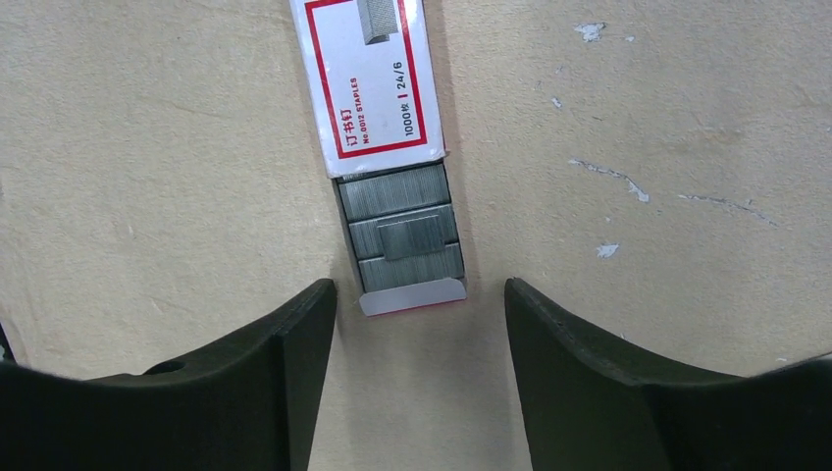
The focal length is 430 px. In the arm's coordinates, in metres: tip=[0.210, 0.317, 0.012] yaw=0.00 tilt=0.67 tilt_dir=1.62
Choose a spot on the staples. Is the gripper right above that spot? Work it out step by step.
Staples: pixel (400, 219)
Spot straight below the gripper: (419, 285)
Offset right in the image ≈ -0.006 m
Offset up in the image ≈ 0.024 m
Image right, in the arm's axes = (cos(yaw), sin(yaw)) = (cos(0.00), sin(0.00)) = (1.000, 0.000)
Image up, in the arm's axes = (-sin(yaw), cos(yaw)) = (0.000, 1.000)
Move = offset right × image right + offset up × image up = -0.006 × (1.000, 0.000) + 0.024 × (0.000, 1.000) = (-0.006, 0.024) m
Goal = tip + move = (0.210, 0.317) + (-0.006, 0.024) = (0.204, 0.341) m
Length of the move = √((-0.006)² + 0.024²) = 0.025 m
Lined up (within 0.02 m)? 0.025 ≥ 0.02, so no
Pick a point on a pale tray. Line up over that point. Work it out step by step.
Pale tray: pixel (411, 297)
Spot straight below the gripper: (419, 285)
Offset right in the image ≈ -0.003 m
Offset up in the image ≈ -0.005 m
Image right, in the arm's axes = (cos(yaw), sin(yaw)) = (cos(0.00), sin(0.00)) = (1.000, 0.000)
Image up, in the arm's axes = (-sin(yaw), cos(yaw)) = (0.000, 1.000)
Move = offset right × image right + offset up × image up = -0.003 × (1.000, 0.000) + (-0.005) × (0.000, 1.000) = (-0.003, -0.005) m
Goal = tip + move = (0.210, 0.317) + (-0.003, -0.005) = (0.207, 0.312) m
Length of the move = √((-0.003)² + (-0.005)²) = 0.006 m
Lined up before the move (within 0.02 m)? 0.006 < 0.02, so yes
